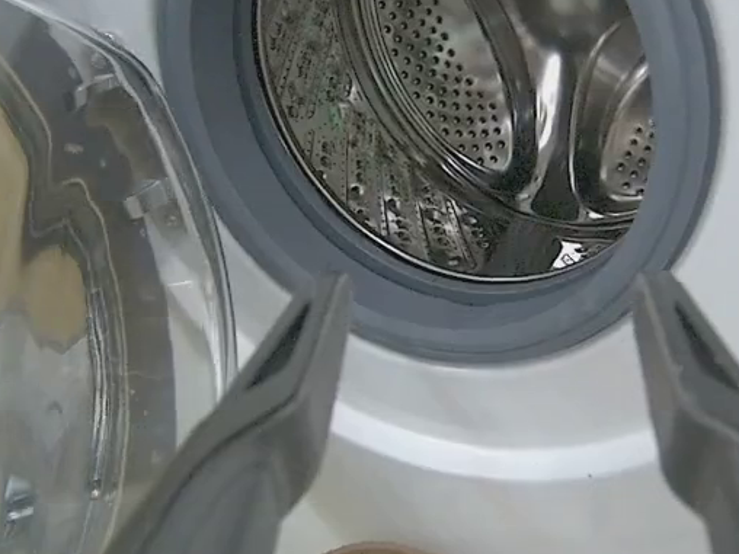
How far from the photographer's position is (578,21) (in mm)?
676

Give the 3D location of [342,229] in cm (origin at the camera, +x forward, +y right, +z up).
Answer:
(53.6, -1.8, 3.5)

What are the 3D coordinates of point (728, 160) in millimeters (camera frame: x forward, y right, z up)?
(312, 168, 54)

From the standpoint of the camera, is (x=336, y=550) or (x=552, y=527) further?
(x=336, y=550)

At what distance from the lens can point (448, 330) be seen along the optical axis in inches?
18.08

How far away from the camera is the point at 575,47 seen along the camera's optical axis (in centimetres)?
68.8

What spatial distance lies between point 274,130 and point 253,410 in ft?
1.50

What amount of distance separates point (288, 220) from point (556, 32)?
362mm

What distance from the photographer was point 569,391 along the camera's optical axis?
1.404ft

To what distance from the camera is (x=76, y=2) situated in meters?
0.47

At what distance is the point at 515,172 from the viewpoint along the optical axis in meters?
0.79

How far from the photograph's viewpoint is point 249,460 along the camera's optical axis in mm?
85

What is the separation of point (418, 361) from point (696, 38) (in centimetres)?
27.2

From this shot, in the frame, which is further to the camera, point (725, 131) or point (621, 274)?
point (621, 274)

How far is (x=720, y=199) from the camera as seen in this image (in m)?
0.32

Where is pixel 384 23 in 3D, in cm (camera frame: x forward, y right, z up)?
(74.3, 1.7, 26.4)

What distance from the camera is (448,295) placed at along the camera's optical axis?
0.48 metres

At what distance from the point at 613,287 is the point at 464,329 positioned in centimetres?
10.9

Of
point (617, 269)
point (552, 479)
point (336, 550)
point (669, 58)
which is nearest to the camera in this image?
point (669, 58)

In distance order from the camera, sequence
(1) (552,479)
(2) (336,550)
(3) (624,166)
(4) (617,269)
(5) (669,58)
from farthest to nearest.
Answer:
(3) (624,166), (2) (336,550), (1) (552,479), (4) (617,269), (5) (669,58)

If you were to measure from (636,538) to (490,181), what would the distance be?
45.6 centimetres

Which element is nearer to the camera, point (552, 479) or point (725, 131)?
point (725, 131)

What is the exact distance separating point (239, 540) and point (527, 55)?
27.96 inches
